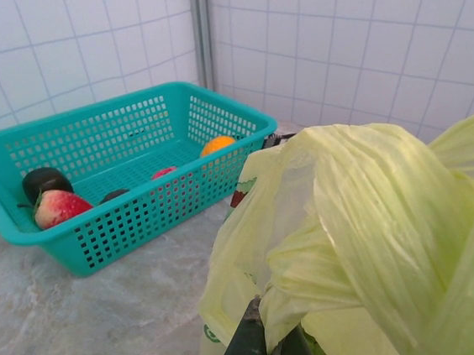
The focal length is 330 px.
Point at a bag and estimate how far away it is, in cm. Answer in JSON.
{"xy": [376, 238], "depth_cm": 7.3}
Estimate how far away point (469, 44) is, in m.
0.549
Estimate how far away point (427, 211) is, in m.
0.077
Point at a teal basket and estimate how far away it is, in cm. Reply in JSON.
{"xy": [109, 146], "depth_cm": 54.5}
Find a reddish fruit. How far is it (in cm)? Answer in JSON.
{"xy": [57, 206], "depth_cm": 40.9}
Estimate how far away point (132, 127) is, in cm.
56.4
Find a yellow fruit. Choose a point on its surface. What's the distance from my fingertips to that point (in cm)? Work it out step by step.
Where the fingertips would meet: pixel (267, 316), depth ≈ 9.6 cm
Yellow fruit: pixel (214, 143), depth ≈ 48.6 cm
Ahead = object depth − fingertip depth = 48.6 − 9.6 = 39.0 cm
Right of the fingertips ≈ -7.2 cm
Down from the fingertips ≈ -12.1 cm
Total distance = √(ahead² + right² + down²) = √(39.0² + (-7.2)² + (-12.1)²) = 41.5 cm
